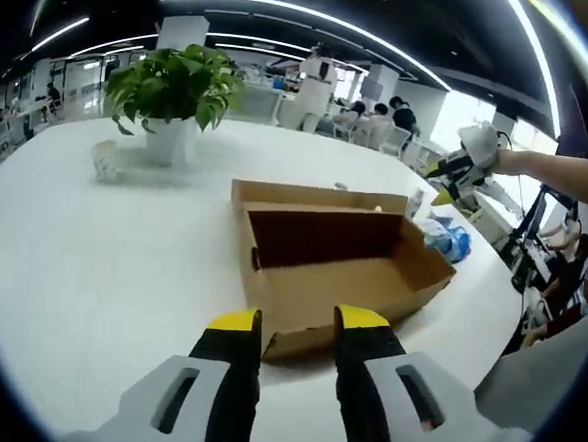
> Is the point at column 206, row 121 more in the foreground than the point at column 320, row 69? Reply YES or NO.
YES
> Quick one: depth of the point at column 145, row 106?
It's about 31 cm away.
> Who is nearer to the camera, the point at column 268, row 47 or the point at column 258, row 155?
The closer one is the point at column 258, row 155.
